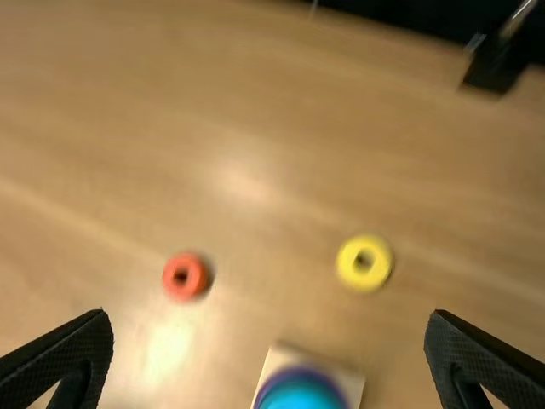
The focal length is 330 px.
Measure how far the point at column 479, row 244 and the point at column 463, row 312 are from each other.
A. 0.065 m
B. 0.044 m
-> A
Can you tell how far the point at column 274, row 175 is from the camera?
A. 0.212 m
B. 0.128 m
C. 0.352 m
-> C
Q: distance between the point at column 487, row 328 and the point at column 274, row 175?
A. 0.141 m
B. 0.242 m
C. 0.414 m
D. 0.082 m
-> B
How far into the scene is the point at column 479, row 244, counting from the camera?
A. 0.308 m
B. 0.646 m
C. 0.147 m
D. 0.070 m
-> A
